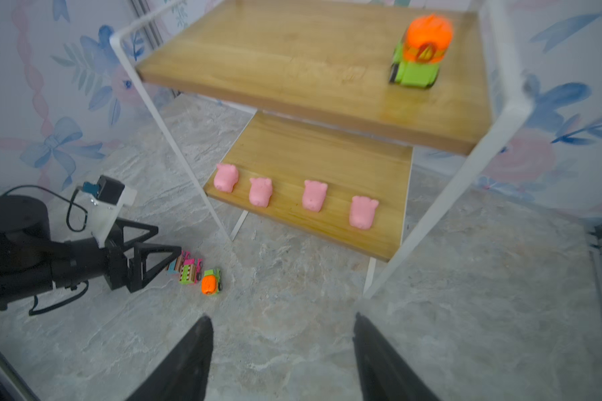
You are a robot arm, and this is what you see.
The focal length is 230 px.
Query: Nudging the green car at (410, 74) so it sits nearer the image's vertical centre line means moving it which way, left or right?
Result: left
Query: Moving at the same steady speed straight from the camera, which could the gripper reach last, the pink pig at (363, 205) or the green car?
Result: the pink pig
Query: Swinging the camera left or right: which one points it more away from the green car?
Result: left
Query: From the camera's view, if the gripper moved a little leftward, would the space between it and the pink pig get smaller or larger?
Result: larger
